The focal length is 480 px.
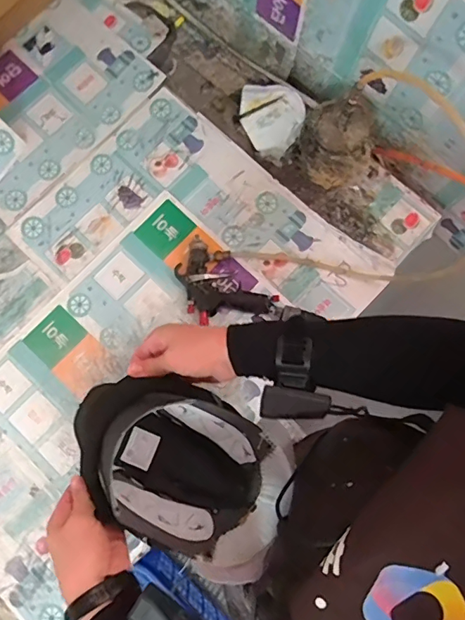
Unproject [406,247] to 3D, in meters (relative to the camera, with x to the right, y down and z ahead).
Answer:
(0.299, -0.107, 0.840)

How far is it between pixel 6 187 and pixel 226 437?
0.608m

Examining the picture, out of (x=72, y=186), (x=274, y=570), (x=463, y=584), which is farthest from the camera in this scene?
(x=72, y=186)

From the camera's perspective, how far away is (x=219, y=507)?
1.941 feet

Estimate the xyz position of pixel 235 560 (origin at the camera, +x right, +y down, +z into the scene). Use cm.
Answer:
(0.3, 30.3, 56.4)

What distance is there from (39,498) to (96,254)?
41.0 centimetres

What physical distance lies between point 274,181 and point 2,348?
0.545 m

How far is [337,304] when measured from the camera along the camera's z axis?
80.4cm

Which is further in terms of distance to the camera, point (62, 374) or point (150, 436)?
point (62, 374)

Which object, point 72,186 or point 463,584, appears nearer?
point 463,584

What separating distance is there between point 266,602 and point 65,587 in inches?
8.12

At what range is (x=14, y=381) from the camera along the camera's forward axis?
0.772m

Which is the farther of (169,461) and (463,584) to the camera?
(169,461)

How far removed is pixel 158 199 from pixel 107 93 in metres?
0.235

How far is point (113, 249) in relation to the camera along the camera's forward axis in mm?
822

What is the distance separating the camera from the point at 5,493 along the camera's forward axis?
0.733 meters

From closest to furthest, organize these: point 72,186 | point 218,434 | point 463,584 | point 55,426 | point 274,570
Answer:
point 463,584 → point 274,570 → point 218,434 → point 55,426 → point 72,186

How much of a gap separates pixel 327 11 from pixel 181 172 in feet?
1.071

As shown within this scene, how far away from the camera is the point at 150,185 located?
0.847m

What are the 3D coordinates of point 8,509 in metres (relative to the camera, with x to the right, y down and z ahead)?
(-0.353, 0.316, 0.729)

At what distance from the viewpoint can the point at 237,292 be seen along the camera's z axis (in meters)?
0.790

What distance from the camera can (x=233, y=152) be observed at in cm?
87.0

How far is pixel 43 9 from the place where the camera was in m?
0.922
